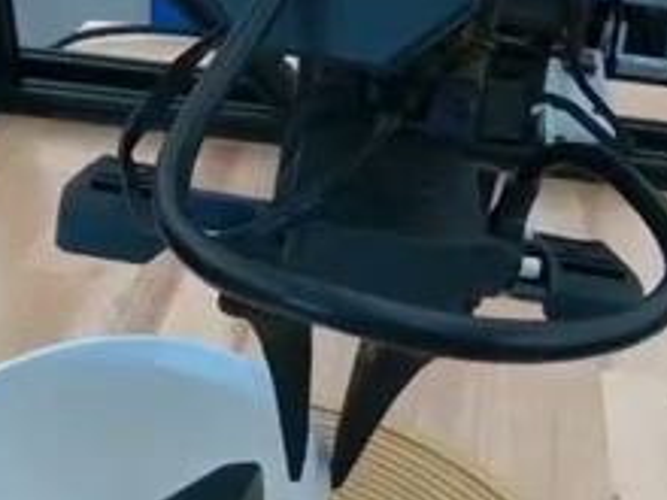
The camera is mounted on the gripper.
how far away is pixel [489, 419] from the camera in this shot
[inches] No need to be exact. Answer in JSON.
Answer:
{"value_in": 19}
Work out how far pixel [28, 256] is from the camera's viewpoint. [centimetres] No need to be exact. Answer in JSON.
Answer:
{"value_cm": 58}
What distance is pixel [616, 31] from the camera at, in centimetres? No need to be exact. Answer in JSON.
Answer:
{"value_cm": 222}
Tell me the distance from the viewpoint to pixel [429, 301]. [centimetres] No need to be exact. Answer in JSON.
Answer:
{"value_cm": 25}
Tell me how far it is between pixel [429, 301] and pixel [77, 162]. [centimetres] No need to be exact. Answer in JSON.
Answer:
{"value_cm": 47}
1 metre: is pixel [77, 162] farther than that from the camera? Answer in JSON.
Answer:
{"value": false}
